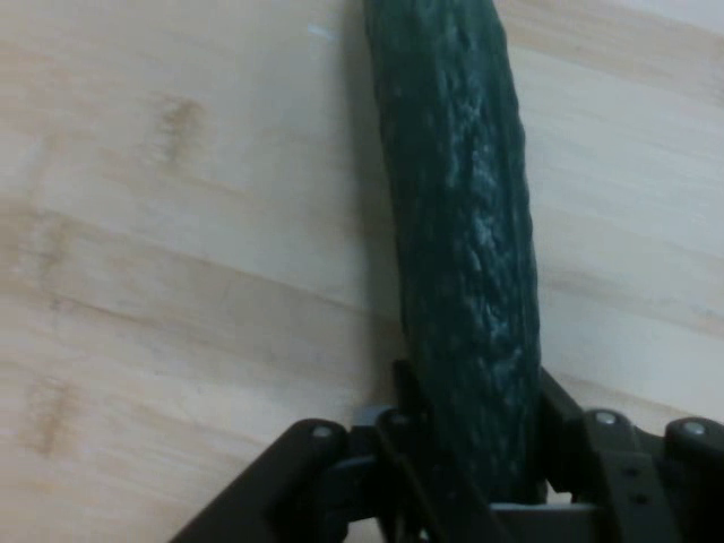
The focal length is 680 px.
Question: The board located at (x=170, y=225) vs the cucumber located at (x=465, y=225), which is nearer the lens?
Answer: cucumber

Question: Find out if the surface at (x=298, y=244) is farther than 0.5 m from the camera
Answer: No

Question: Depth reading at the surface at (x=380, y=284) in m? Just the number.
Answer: 0.215

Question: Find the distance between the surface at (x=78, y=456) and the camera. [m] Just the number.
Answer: 0.211

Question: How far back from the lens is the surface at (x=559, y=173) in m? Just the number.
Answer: 0.218

